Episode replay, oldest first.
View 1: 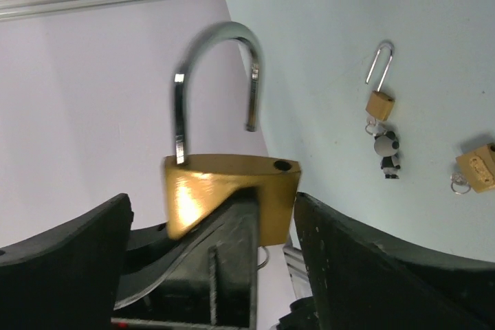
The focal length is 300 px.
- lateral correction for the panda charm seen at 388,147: Right
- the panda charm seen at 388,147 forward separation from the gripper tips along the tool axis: 156 mm
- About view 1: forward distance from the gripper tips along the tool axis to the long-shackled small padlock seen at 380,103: 192 mm
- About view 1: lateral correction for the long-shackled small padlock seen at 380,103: Right
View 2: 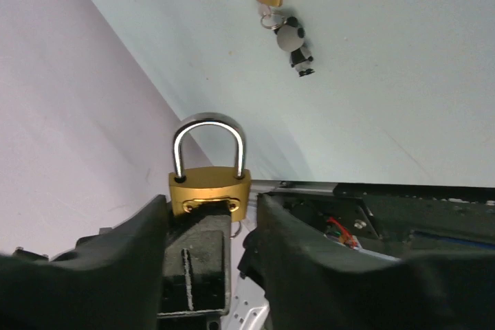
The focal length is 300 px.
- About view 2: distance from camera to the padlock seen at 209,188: 131 mm
